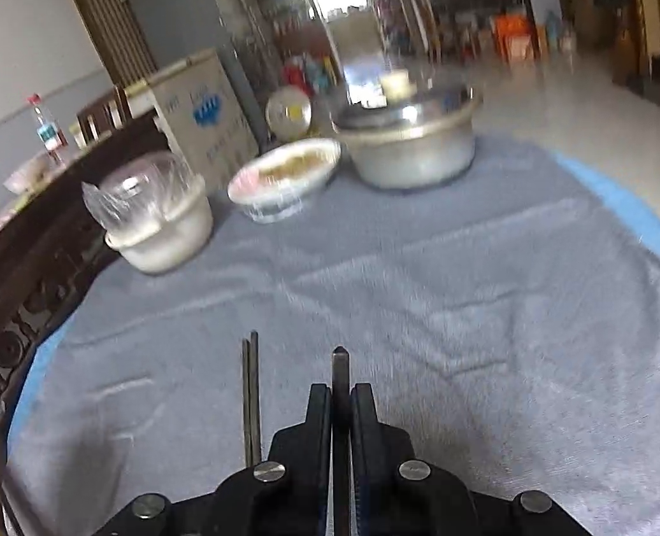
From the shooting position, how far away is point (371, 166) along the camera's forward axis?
0.511 meters

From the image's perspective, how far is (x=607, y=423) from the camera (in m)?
0.203

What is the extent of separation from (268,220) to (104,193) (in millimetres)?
255

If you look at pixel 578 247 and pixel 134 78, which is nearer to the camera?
pixel 578 247

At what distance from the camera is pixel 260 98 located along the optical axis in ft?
9.491

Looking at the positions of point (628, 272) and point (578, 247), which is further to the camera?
point (578, 247)

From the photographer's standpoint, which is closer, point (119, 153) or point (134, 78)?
point (119, 153)

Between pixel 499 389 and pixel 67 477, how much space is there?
432mm

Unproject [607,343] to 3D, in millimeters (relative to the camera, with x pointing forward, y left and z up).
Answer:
(249, -219, -56)

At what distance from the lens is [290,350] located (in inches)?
14.07

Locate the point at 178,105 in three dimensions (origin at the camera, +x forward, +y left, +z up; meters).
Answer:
(1.731, 0.754, 0.820)

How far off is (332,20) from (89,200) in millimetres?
4780

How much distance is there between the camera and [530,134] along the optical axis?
1.875 m

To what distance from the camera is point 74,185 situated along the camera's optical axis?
642 mm

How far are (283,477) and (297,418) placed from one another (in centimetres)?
23.7

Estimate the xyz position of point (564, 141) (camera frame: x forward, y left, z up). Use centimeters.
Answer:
(171.6, -122.0, 68.7)

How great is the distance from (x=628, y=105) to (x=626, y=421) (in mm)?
2728

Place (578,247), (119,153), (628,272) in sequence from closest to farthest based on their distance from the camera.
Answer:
(628,272)
(578,247)
(119,153)

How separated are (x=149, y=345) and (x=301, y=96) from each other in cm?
247.6

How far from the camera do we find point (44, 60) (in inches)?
60.21

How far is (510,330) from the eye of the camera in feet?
0.966

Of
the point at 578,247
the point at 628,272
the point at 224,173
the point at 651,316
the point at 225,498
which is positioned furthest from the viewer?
the point at 224,173

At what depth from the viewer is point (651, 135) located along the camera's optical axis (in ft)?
5.047
